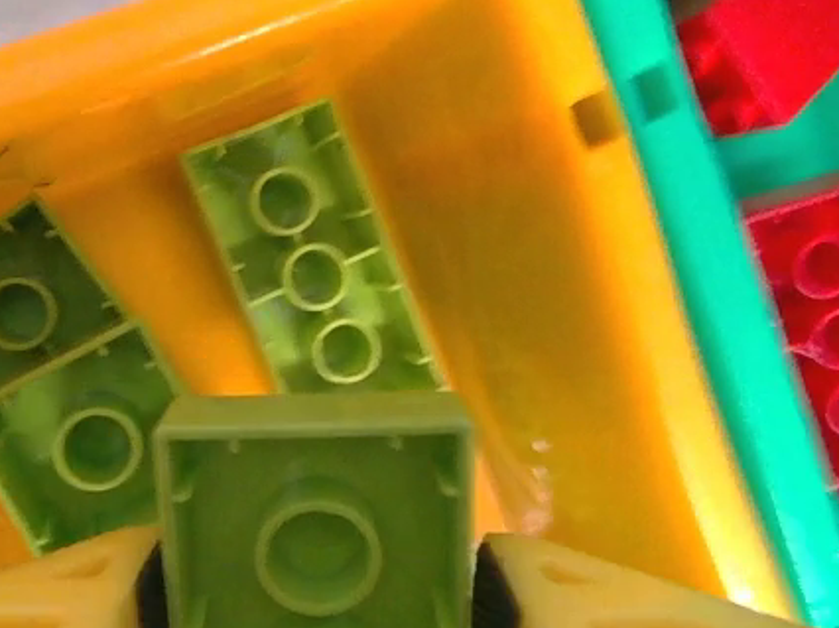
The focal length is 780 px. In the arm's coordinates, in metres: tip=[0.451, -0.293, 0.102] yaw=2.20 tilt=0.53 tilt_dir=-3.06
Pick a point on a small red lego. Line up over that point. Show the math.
Small red lego: at (776, 12)
Going straight down, the gripper lands at: (326, 568)
Error right in the image ≈ 0.111 m
Error up in the image ≈ 0.092 m
Image right, in the arm's axes = (cos(yaw), sin(yaw)) = (cos(2.20), sin(2.20)) = (-0.589, 0.808)
Image up, in the arm's axes = (-sin(yaw), cos(yaw)) = (-0.808, -0.589)
Move = error right × image right + error up × image up = 0.111 × (-0.589, 0.808) + 0.092 × (-0.808, -0.589) = (-0.140, 0.036) m
Goal = tip + move = (0.451, -0.293) + (-0.140, 0.036) = (0.311, -0.257) m
Length of the move = √((-0.140)² + 0.036²) = 0.145 m
Already lined up (within 0.02 m)? 0.145 ≥ 0.02, so no
